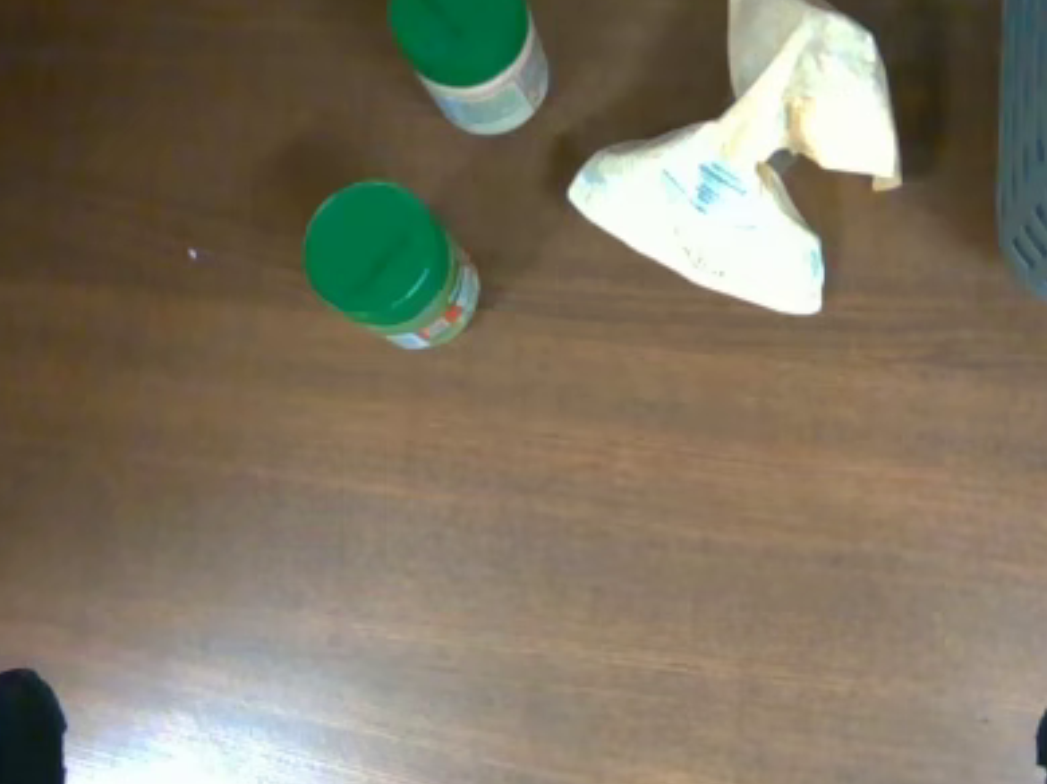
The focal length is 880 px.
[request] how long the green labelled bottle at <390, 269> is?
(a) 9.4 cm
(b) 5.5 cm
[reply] a
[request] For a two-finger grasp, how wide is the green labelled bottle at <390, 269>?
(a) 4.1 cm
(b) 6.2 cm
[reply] b
